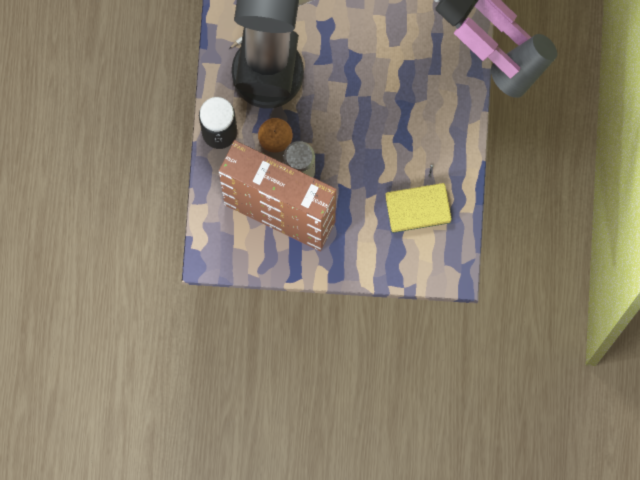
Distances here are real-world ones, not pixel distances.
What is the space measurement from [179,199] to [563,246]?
2.513ft

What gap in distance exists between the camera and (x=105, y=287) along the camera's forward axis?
550.0cm

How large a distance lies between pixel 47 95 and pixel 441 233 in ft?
3.537

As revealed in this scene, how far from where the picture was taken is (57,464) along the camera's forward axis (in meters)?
5.439

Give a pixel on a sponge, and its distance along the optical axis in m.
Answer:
(418, 207), 4.830 m

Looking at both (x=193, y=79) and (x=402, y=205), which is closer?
(x=402, y=205)

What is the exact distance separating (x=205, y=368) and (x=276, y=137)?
2.601 feet

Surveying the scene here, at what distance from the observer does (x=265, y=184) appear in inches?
179.20

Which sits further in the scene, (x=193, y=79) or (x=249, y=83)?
(x=193, y=79)

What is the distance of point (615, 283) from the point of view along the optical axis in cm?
497.7

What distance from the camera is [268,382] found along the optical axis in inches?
215.27

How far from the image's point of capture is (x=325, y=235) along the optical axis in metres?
4.778

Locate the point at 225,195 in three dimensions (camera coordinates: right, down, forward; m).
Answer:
(-0.161, -0.076, 4.755)

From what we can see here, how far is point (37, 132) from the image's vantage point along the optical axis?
5554mm

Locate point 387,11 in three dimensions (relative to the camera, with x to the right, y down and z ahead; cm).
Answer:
(11.9, -40.3, 491.8)

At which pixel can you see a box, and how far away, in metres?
[278,195], 4.549 metres

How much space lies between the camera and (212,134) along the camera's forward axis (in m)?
4.754

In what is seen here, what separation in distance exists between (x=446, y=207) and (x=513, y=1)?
896 millimetres
